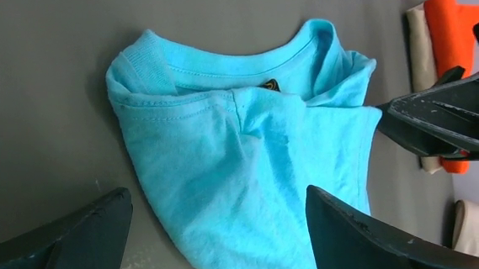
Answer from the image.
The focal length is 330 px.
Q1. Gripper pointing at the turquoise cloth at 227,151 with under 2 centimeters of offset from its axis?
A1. yes

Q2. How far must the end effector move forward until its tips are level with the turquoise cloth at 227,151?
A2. Still 1.2 inches.

